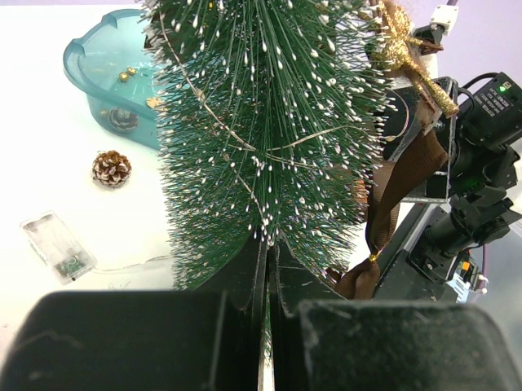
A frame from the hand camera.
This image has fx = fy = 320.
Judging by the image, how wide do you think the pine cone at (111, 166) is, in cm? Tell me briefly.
The width across the pine cone at (111, 166) works out to 4.2 centimeters.
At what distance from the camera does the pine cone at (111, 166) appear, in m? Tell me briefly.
In camera coordinates, the pine cone at (111, 166) has a depth of 0.377 meters.
